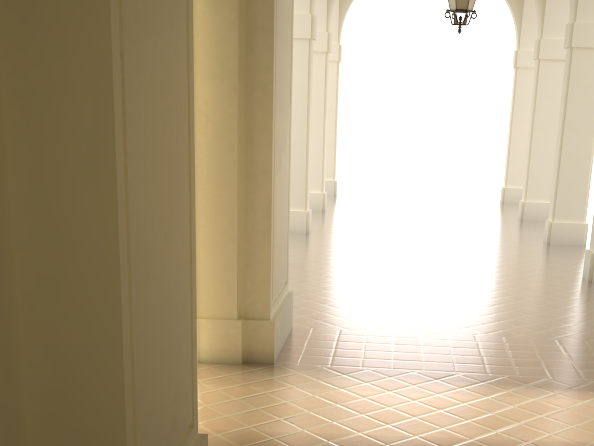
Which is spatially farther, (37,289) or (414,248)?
(414,248)

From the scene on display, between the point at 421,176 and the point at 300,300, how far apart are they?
22.8 metres

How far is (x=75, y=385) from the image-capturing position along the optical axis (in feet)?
12.4

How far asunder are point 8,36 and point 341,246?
12.3m

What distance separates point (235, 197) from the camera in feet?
26.5

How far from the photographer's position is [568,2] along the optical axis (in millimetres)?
19833

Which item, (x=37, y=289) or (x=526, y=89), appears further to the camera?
(x=526, y=89)

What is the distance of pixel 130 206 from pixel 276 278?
16.0 feet

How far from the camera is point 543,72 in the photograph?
2015 centimetres

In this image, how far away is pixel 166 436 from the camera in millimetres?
4466

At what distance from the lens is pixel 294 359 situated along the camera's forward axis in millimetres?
8435

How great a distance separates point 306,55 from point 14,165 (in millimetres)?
13584

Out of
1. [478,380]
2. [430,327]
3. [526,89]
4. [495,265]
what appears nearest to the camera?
[478,380]

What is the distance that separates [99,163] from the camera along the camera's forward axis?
143 inches

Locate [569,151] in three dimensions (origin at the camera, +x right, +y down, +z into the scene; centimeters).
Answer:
(510, -131, 1656)

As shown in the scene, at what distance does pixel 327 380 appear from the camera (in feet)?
25.5

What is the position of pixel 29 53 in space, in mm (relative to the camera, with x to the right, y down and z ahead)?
(-1041, -645, 3614)

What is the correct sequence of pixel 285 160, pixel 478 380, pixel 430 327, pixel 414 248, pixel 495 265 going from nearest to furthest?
pixel 478 380 < pixel 285 160 < pixel 430 327 < pixel 495 265 < pixel 414 248

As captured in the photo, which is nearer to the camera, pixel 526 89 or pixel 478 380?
pixel 478 380

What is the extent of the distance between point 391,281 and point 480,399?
5.32 m

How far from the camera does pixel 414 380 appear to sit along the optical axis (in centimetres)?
784

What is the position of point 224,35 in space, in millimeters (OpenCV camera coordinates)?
(-616, -1579, 7914)

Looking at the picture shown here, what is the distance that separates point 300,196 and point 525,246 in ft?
14.4
